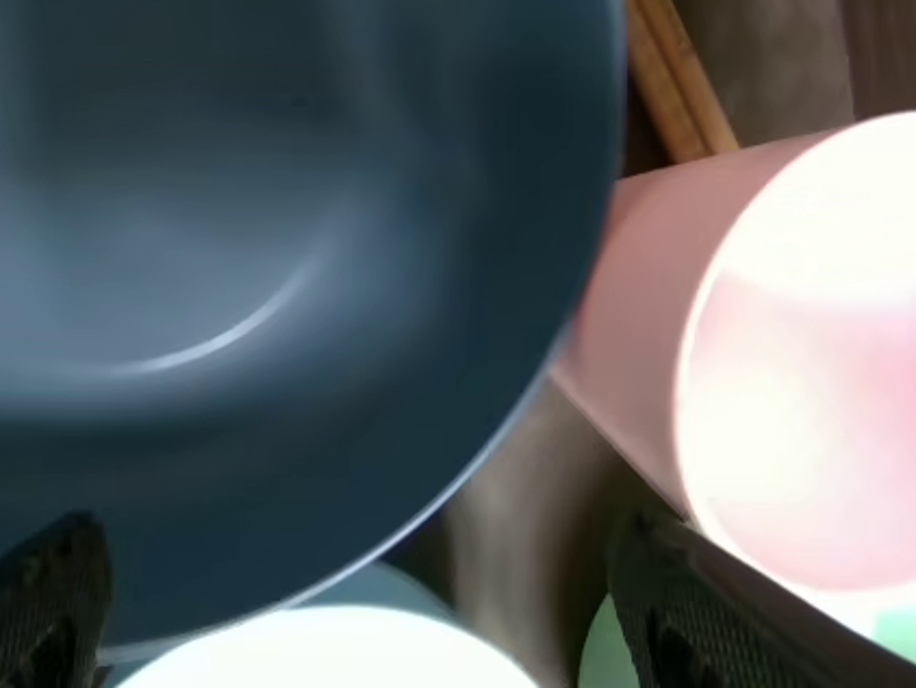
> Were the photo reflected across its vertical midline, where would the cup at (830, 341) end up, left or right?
left
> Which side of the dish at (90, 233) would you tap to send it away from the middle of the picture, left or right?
right
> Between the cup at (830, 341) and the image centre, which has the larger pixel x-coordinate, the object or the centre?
the object
